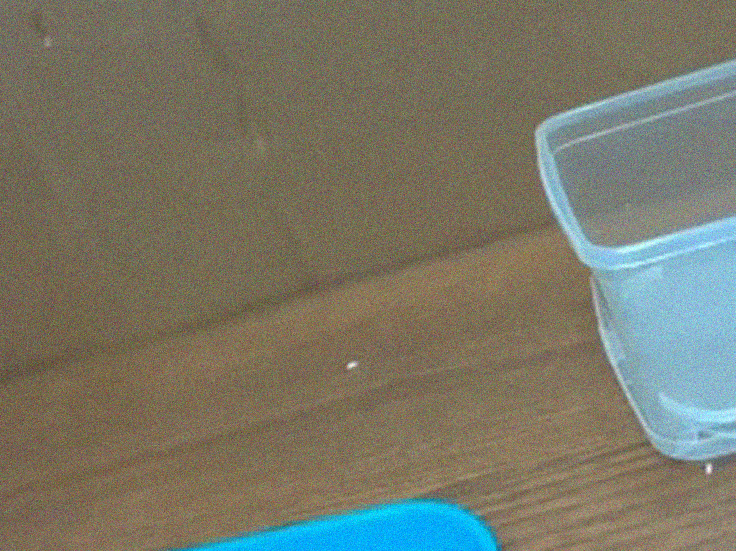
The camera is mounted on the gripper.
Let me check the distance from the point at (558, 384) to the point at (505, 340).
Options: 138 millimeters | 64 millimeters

64 millimeters

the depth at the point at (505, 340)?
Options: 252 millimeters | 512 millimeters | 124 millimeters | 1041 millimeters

512 millimeters

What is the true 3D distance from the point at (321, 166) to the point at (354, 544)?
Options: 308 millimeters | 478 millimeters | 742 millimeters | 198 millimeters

308 millimeters

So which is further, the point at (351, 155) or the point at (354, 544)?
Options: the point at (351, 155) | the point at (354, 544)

the point at (351, 155)

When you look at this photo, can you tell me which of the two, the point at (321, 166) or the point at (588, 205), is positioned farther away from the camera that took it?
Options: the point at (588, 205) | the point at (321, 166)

the point at (321, 166)

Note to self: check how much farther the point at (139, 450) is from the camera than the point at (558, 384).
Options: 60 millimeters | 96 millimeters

96 millimeters

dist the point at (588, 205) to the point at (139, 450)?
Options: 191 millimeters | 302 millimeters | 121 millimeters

302 millimeters

